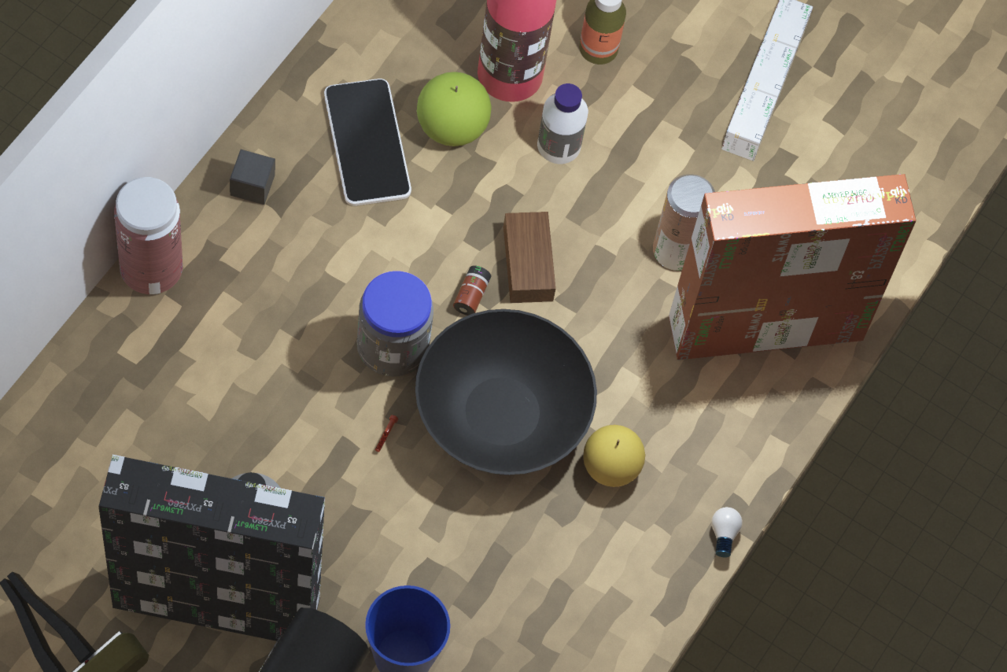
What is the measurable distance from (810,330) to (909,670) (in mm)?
879

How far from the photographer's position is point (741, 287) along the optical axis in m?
2.931

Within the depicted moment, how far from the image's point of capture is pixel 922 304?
4021mm

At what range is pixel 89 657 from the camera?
273.8 centimetres

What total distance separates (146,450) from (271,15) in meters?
0.503

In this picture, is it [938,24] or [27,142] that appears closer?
[27,142]

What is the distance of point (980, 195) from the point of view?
3.197 metres

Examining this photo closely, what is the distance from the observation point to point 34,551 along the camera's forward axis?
292.1 cm

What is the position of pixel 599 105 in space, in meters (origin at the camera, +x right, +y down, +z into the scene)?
(0.110, -0.265, 3.210)

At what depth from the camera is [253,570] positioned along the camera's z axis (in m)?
2.726

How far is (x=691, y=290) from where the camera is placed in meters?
2.958

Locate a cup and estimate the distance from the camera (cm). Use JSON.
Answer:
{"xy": [407, 629], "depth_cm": 290.7}

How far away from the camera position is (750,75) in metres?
3.193

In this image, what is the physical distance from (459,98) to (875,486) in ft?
3.525

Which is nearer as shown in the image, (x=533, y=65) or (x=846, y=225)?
(x=846, y=225)

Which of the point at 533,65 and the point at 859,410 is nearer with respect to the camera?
the point at 533,65

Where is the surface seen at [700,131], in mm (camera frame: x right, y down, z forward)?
(226, -234, 3205)

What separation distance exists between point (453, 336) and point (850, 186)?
46.5cm

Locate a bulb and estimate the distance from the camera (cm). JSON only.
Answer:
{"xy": [725, 529], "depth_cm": 296.1}
